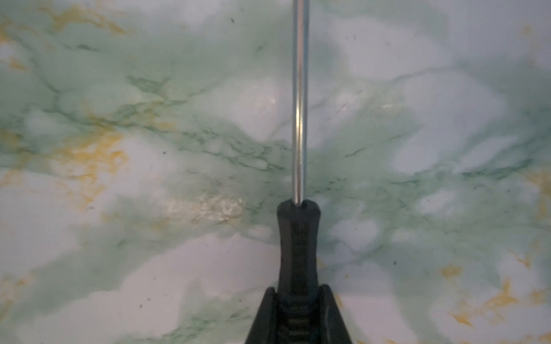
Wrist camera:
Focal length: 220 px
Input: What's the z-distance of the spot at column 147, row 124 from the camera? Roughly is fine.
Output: 9 centimeters
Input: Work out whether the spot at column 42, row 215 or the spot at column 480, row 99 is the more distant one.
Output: the spot at column 42, row 215
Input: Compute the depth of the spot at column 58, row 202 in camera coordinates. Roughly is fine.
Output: 10 centimeters
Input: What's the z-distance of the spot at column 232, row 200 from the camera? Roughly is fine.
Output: 10 centimeters
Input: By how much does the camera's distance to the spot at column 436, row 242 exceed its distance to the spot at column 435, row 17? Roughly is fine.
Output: 2 centimeters
